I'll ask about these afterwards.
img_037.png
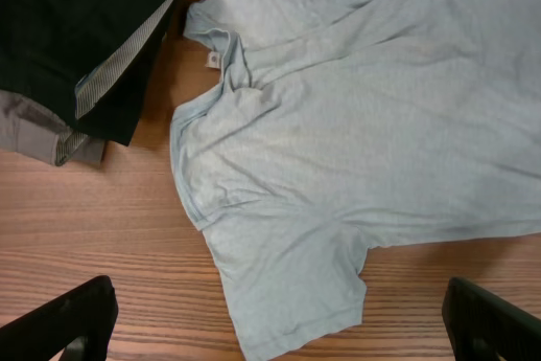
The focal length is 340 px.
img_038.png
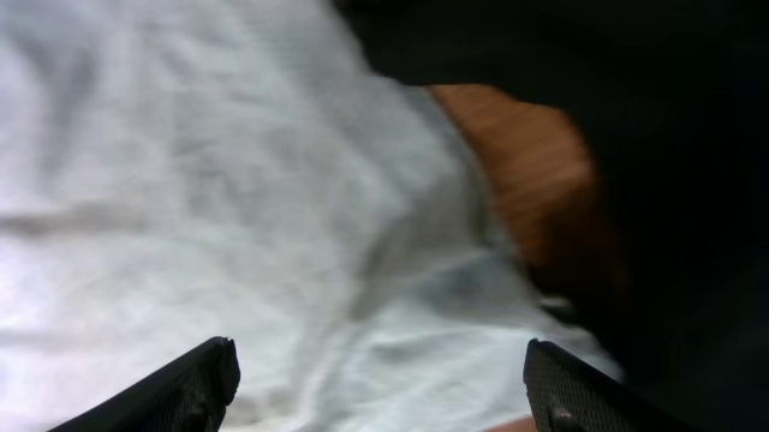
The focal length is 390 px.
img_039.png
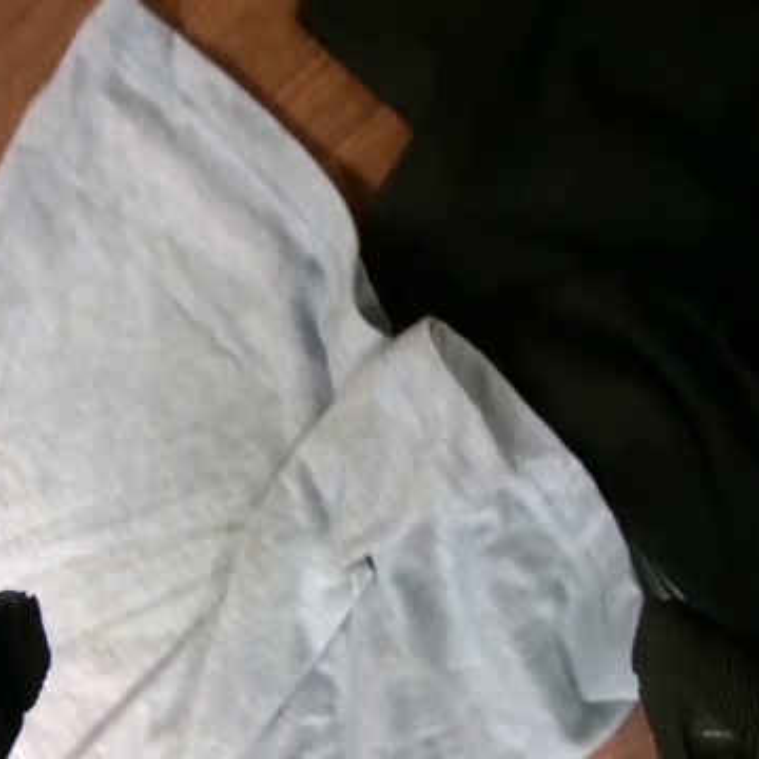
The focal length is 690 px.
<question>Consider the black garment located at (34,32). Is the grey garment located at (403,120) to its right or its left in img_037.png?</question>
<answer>right</answer>
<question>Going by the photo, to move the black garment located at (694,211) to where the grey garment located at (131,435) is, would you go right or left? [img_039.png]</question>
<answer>left</answer>
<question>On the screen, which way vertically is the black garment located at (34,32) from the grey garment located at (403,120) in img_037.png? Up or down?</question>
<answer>up</answer>
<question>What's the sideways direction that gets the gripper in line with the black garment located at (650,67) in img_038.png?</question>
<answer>right</answer>
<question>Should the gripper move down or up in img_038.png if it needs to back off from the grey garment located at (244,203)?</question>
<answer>down</answer>
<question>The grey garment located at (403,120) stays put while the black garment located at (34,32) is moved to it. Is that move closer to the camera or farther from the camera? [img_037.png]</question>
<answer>farther</answer>
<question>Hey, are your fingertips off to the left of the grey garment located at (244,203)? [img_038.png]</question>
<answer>No</answer>
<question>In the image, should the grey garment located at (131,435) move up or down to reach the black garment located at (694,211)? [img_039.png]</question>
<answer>up</answer>
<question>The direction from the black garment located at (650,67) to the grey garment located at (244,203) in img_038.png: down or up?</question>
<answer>down</answer>
